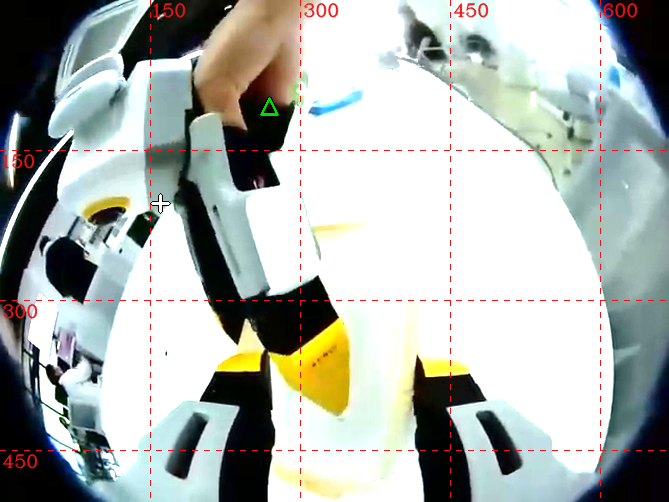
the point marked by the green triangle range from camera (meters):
0.095
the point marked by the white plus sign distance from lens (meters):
0.083
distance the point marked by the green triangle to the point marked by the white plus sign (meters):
0.076
